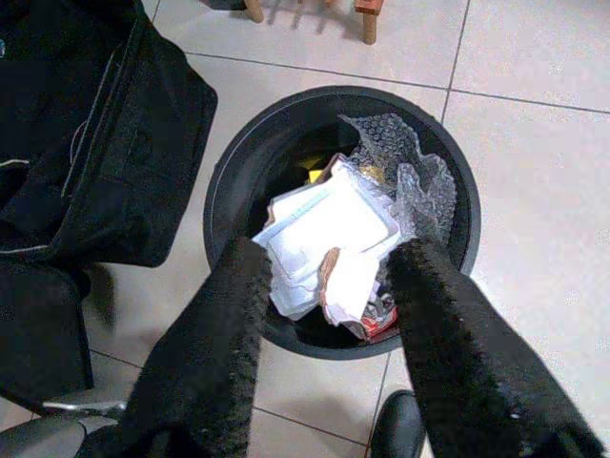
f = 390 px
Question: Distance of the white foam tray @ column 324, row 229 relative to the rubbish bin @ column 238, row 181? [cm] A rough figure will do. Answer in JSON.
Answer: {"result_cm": 10}

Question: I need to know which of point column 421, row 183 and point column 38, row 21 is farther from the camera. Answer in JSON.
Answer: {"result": "point column 38, row 21"}

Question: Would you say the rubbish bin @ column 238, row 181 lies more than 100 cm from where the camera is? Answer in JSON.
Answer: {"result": false}

